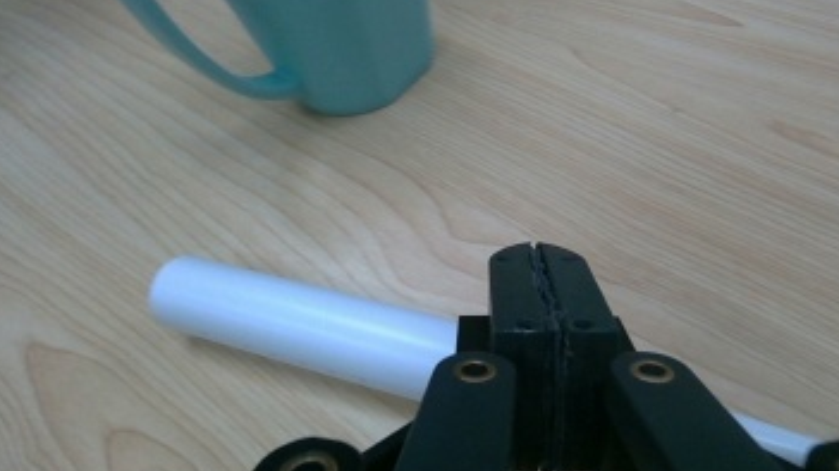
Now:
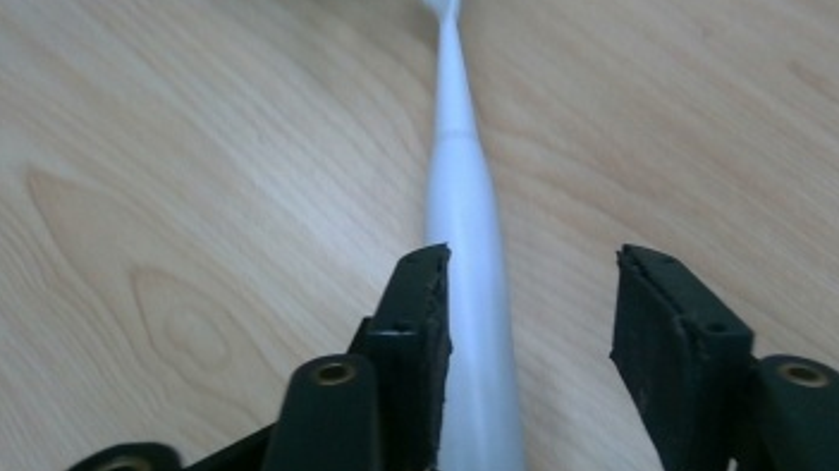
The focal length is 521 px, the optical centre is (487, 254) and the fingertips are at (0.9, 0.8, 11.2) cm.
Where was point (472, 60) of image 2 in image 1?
[438, 176]
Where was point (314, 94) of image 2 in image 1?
[288, 232]
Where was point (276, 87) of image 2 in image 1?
[253, 231]
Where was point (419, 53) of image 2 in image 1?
[387, 178]
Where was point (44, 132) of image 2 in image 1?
[47, 305]
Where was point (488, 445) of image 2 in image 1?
out of view
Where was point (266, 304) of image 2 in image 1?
[232, 455]
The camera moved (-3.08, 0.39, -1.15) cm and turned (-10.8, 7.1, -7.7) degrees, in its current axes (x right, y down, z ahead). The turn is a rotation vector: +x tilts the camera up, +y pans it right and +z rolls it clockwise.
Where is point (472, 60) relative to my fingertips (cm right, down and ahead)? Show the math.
Match in image 1: (438, 176)
Lens distortion: small
Corrected for the turn = (438, 176) rotated by (10.8, -7.1, 7.7) degrees = (386, 58)
Parallax in x = 386 − 472 = -86 px
Pixels from centre = 386 − 487 = -101 px
Depth = (focal length × move right − pixels from centre × move ahead) ÷ parallax = (521 × (-3.08) − (-101) × (-1.15)) ÷ (-86) = (-1604.68 − 116.15) ÷ (-86) = -1720.83 ÷ (-86) = 20.0 cm
Right of the camera = (x − centre x) × depth ÷ focal length = (472 − 487) × 20.0 ÷ 521 = -0.6 cm
Down from the camera = (y − centre y) × depth ÷ focal length = (60 − 254) × 20.0 ÷ 521 = -7.4 cm
From the fingertips = (right, down, depth) − fingertips = (-0.6, -7.4, 20.0) − (0.9, 0.8, 11.2) = (-1.5, -8.2, 8.8) cm
Between the fingers? no
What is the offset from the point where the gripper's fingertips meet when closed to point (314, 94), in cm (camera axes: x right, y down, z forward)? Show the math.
Match in image 1: (288, 232)
Lens distortion: small
Corrected for the turn = (288, 232) rotated by (10.8, -7.1, 7.7) degrees = (214, 94)
Parallax in x = 214 − 314 = -100 px
Pixels from centre = 214 − 487 = -273 px
Depth = (focal length × move right − pixels from centre × move ahead) ÷ parallax = (521 × (-3.08) − (-273) × (-1.15)) ÷ (-100) = (-1604.68 − 313.95) ÷ (-100) = -1918.63 ÷ (-100) = 19.2 cm
Right of the camera = (x − centre x) × depth ÷ focal length = (314 − 487) × 19.2 ÷ 521 = -6.4 cm
Down from the camera = (y − centre y) × depth ÷ focal length = (94 − 254) × 19.2 ÷ 521 = -5.9 cm
From the fingertips = (right, down, depth) − fingertips = (-6.4, -5.9, 19.2) − (0.9, 0.8, 11.2) = (-7.3, -6.7, 8.0) cm
Between the fingers? no
